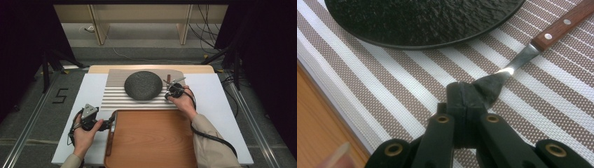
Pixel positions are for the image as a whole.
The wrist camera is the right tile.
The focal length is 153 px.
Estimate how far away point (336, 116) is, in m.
0.120
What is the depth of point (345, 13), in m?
0.140
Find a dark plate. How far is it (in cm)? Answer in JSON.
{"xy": [412, 21], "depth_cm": 14.3}
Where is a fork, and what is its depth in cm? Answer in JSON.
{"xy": [521, 60], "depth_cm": 13.1}
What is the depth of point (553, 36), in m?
0.127
